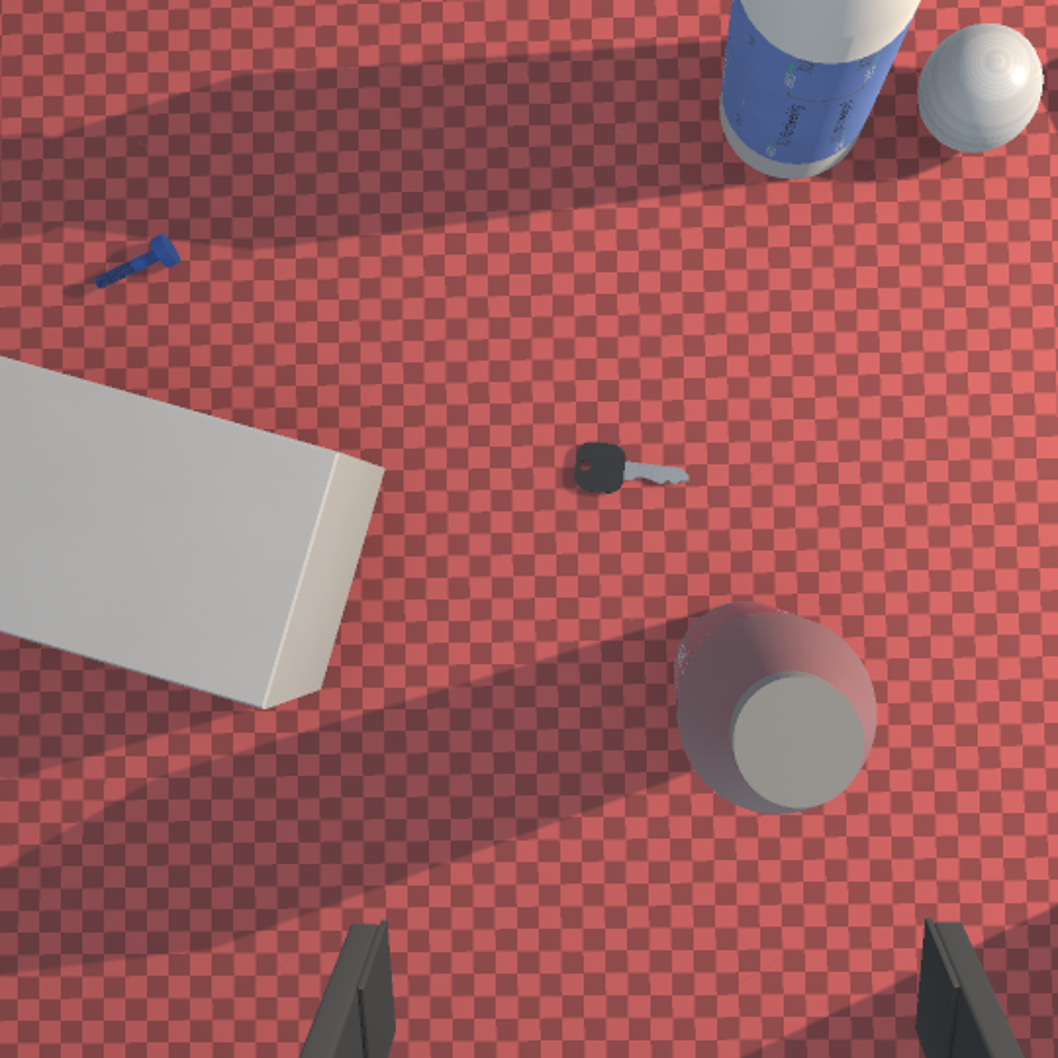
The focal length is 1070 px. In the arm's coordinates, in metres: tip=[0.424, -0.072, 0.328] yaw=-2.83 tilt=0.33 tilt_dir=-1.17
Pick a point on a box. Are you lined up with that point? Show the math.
Box: at (140, 529)
Where the gripper would land: (660, 738)
Offset right in the image ≈ -0.170 m
Offset up in the image ≈ 0.076 m
Image right, in the arm's axes = (cos(yaw), sin(yaw)) = (cos(-2.83), sin(-2.83)) = (-0.952, -0.307)
Image up, in the arm's axes = (-sin(yaw), cos(yaw)) = (0.307, -0.952)
Move = offset right * image right + offset up * image up = -0.170 * (-0.952, -0.307) + 0.076 * (0.307, -0.952) = (0.185, -0.020) m
New position = tip + move = (0.424, -0.072) + (0.185, -0.020) = (0.609, -0.092) m
Distance to move = sqrt(0.185^2 + (-0.020)^2) = 0.186 m
Lined up (within 0.02 m)? 0.186 >= 0.02, so no
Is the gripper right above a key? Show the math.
Key: at (618, 469)
Where the gripper would land: (660, 738)
Offset right in the image ≈ -0.016 m
Offset up in the image ≈ 0.101 m
Image right, in the arm's axes = (cos(yaw), sin(yaw)) = (cos(-2.83), sin(-2.83)) = (-0.952, -0.307)
Image up, in the arm's axes = (-sin(yaw), cos(yaw)) = (0.307, -0.952)
Move = offset right * image right + offset up * image up = -0.016 * (-0.952, -0.307) + 0.101 * (0.307, -0.952) = (0.046, -0.091) m
New position = tip + move = (0.424, -0.072) + (0.046, -0.091) = (0.470, -0.163) m
Distance to move = sqrt(0.046^2 + (-0.091)^2) = 0.102 m
Lined up (within 0.02 m)? 0.102 >= 0.02, so no
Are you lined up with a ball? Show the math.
Ball: at (980, 87)
Where the gripper would land: (660, 738)
Offset right in the image ≈ 0.109 m
Offset up in the image ≈ 0.228 m
Image right, in the arm's axes = (cos(yaw), sin(yaw)) = (cos(-2.83), sin(-2.83)) = (-0.952, -0.307)
Image up, in the arm's axes = (-sin(yaw), cos(yaw)) = (0.307, -0.952)
Move = offset right * image right + offset up * image up = 0.109 * (-0.952, -0.307) + 0.228 * (0.307, -0.952) = (-0.034, -0.251) m
New position = tip + move = (0.424, -0.072) + (-0.034, -0.251) = (0.390, -0.323) m
Distance to move = sqrt((-0.034)^2 + (-0.251)^2) = 0.253 m
Lined up (within 0.02 m)? 0.253 >= 0.02, so no
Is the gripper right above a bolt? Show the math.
Bolt: at (142, 261)
Where the gripper would land: (660, 738)
Offset right in the image ≈ -0.196 m
Offset up in the image ≈ 0.179 m
Image right, in the arm's axes = (cos(yaw), sin(yaw)) = (cos(-2.83), sin(-2.83)) = (-0.952, -0.307)
Image up, in the arm's axes = (-sin(yaw), cos(yaw)) = (0.307, -0.952)
Move = offset right * image right + offset up * image up = -0.196 * (-0.952, -0.307) + 0.179 * (0.307, -0.952) = (0.242, -0.110) m
New position = tip + move = (0.424, -0.072) + (0.242, -0.110) = (0.666, -0.182) m
Distance to move = sqrt(0.242^2 + (-0.110)^2) = 0.266 m
Lined up (within 0.02 m)? 0.266 >= 0.02, so no
